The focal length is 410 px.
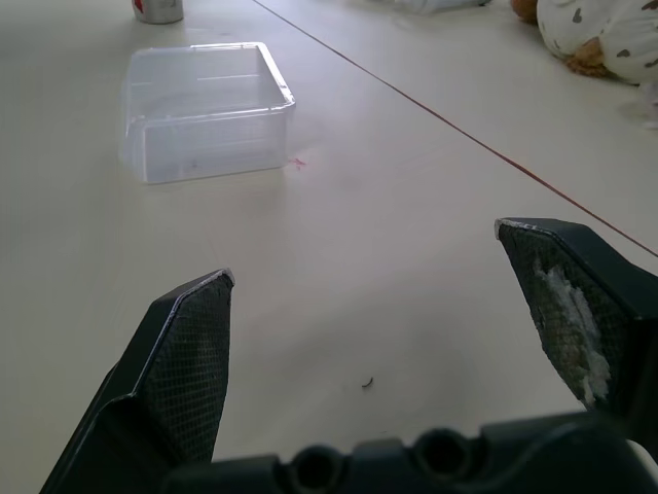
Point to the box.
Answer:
[207,108]

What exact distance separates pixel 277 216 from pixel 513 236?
145 mm

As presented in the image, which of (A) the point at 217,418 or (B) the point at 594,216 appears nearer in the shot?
(A) the point at 217,418

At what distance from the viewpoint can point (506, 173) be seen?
0.257 m

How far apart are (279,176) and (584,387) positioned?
0.203 metres

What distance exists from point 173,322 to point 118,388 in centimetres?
1.4

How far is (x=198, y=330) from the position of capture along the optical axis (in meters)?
0.079

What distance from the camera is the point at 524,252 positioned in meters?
0.087

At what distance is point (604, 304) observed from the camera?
61 mm

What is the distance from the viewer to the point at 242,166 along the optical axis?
9.55 inches

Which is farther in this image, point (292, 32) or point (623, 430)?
point (292, 32)

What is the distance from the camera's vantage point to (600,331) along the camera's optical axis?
63mm

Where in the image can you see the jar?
(158, 9)

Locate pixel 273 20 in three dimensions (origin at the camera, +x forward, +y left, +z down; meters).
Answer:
(0.455, 0.056, -0.255)

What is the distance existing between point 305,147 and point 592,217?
0.179 metres

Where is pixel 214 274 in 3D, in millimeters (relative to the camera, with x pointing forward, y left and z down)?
(95, 26, 7)

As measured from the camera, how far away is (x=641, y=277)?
0.062 meters

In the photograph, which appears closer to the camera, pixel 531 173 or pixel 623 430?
pixel 623 430

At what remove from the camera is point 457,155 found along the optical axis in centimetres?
26.9
